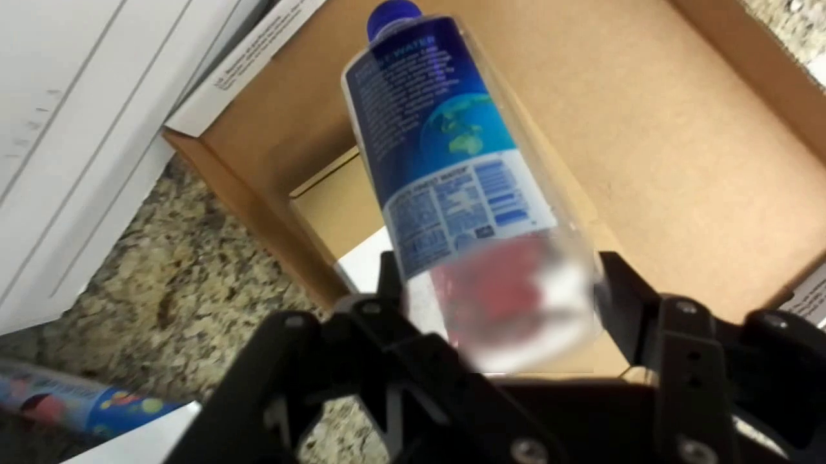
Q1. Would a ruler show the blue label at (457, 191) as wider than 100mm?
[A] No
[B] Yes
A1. [A] No

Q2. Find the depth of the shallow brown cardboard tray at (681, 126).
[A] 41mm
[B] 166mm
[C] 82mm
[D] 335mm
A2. [D] 335mm

